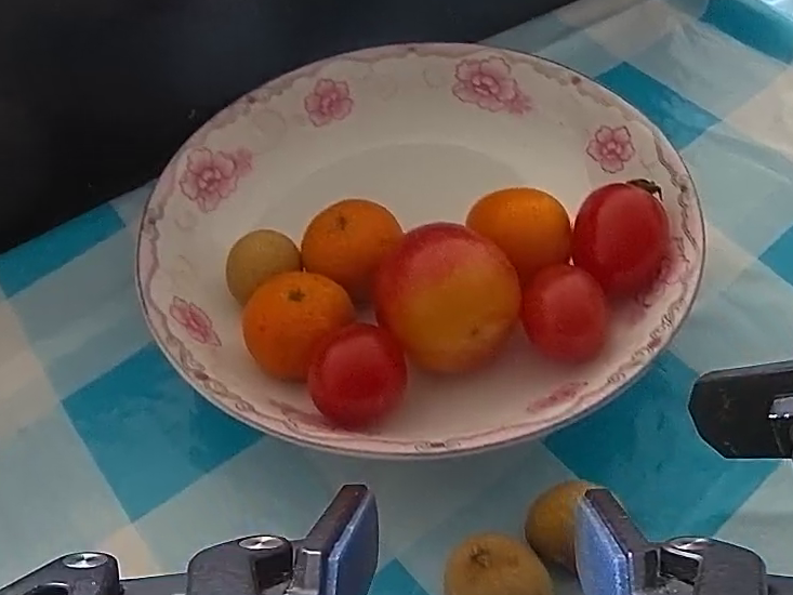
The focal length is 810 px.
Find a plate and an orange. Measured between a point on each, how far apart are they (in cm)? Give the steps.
Plate: at (420, 129), depth ≈ 30.8 cm
Orange: at (294, 309), depth ≈ 22.7 cm
Gap across the image ≈ 7.7 cm
Depth gap = 30.8 − 22.7 = 8.1 cm
Straight-line distance = √(gap across the image² + depth gap²) = √(7.7² + 8.1²) = 11.2 cm
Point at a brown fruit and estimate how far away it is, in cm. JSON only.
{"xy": [498, 593], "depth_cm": 18.9}
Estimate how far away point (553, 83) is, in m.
0.297
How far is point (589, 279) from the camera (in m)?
0.232
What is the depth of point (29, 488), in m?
0.220
